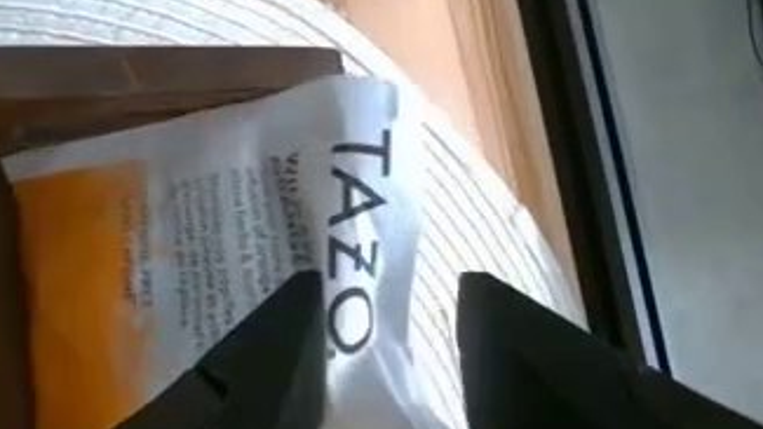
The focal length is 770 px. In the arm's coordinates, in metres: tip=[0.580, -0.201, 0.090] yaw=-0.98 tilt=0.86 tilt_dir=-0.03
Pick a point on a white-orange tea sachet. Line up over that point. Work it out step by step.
White-orange tea sachet: at (188, 298)
Spot straight below the gripper: (395, 305)
Gap right in the picture ≈ -0.027 m
Gap up in the picture ≈ 0.000 m
Picture right, in the arm's axes = (cos(yaw), sin(yaw)) = (cos(-0.98), sin(-0.98)) = (0.557, -0.830)
Picture up, in the arm's axes = (-sin(yaw), cos(yaw)) = (0.830, 0.557)
Move = gap right × picture right + gap up × picture up = -0.027 × (0.557, -0.830) + 0.000 × (0.830, 0.557) = (-0.015, 0.022) m
Goal = tip + move = (0.580, -0.201) + (-0.015, 0.022) = (0.565, -0.179) m
Length of the move = √((-0.015)² + 0.022²) = 0.027 m
Lined up to begin with (within 0.02 m)? 0.027 ≥ 0.02, so no
